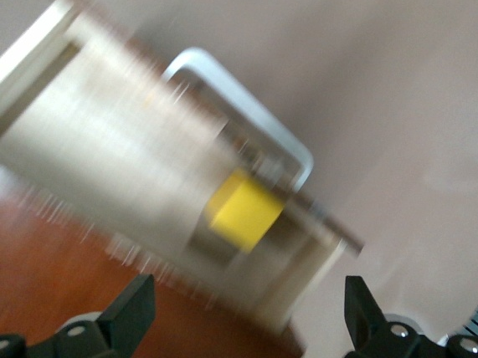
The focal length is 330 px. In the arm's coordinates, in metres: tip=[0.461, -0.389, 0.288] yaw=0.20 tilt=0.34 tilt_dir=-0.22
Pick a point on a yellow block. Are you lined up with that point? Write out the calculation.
Yellow block: pixel (243, 209)
Where the gripper would land: (208, 188)
Gap right in the picture ≈ 0.024 m
Gap up in the picture ≈ -0.006 m
Picture right, in the arm's axes = (cos(yaw), sin(yaw)) = (cos(0.20), sin(0.20)) = (0.980, 0.199)
Picture up, in the arm's axes = (-sin(yaw), cos(yaw)) = (-0.199, 0.980)
Move = gap right × picture right + gap up × picture up = 0.024 × (0.980, 0.199) + (-0.006) × (-0.199, 0.980) = (0.025, -0.001) m
Target = tip + move = (0.461, -0.389) + (0.025, -0.001) = (0.486, -0.390) m
Length of the move = √(0.025² + (-0.001)²) = 0.025 m
Lined up (within 0.02 m)? 0.025 ≥ 0.02, so no
